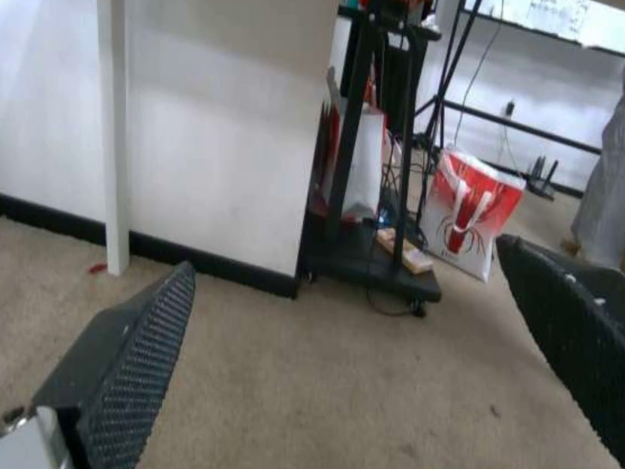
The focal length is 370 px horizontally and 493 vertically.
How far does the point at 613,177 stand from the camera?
156.7 cm

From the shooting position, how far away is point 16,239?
871 millimetres

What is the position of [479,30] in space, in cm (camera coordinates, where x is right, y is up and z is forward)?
(119.5, 109.6, 257.9)

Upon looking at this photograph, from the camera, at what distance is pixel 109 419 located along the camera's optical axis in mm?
71

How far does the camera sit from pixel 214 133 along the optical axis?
0.831 m

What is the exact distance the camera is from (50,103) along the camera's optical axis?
32.51 inches

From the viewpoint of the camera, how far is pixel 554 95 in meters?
2.692

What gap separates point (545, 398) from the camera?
0.900 metres

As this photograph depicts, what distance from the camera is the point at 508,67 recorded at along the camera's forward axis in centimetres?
264.3

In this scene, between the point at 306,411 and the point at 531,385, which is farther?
the point at 531,385

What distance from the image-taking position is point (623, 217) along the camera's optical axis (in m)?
1.568

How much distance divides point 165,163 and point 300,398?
1.670ft

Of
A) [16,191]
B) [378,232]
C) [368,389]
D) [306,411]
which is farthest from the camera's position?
[378,232]

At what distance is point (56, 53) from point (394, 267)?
0.919 meters

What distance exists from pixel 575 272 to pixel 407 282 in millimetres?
954

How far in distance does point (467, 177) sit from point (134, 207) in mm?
1056

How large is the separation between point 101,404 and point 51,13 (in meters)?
0.947

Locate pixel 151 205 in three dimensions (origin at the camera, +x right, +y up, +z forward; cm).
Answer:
(-39.6, 5.3, 89.3)

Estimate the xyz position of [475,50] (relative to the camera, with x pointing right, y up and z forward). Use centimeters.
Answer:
(118.6, 100.2, 262.2)

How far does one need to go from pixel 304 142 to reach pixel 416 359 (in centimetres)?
47.9

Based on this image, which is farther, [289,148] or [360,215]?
[360,215]

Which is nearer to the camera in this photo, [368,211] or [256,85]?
[256,85]

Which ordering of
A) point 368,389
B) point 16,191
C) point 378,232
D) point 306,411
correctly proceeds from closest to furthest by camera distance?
point 306,411 < point 368,389 < point 16,191 < point 378,232
